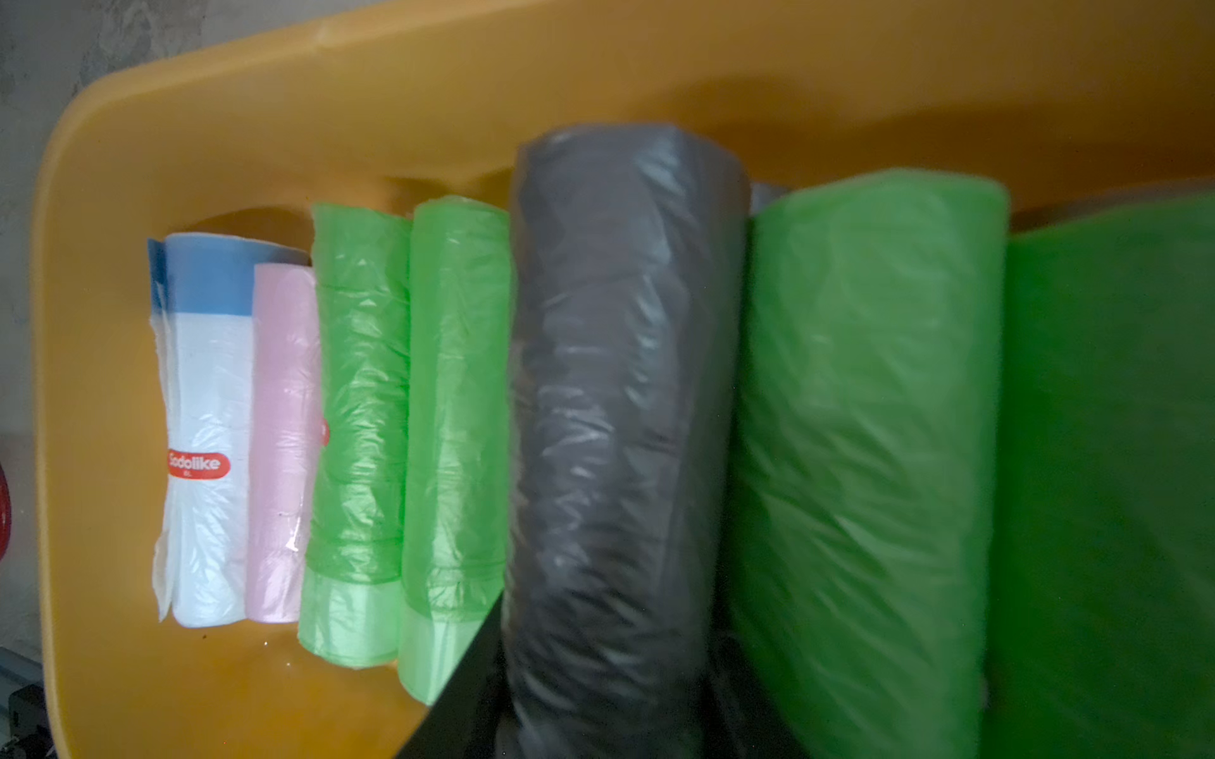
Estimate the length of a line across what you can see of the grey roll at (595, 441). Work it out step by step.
Real span ≈ 3.7 cm
Opposite edges: (520, 439), (727, 445)
Apparent span = sqrt((727 - 520)^2 + (445 - 439)^2) = 207 px
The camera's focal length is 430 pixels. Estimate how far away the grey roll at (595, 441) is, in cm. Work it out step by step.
Depth = focal length * real span / apparent span = 430 * 3.7 / 207 = 7.7 cm
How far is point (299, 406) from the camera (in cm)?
16.2
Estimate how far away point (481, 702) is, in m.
0.065
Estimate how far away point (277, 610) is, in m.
0.164
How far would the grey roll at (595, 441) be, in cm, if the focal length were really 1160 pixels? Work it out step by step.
Depth = focal length * real span / apparent span = 1160 * 3.7 / 207 = 20.7 cm
